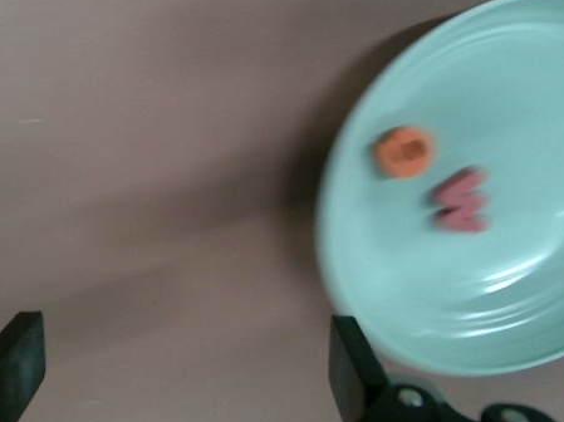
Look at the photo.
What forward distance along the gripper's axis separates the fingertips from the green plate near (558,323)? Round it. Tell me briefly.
10 cm more.
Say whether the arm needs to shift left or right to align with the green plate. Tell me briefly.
Right, as far as I can tell.
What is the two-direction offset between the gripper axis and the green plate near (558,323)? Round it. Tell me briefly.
It's 20 cm right and 5 cm down.
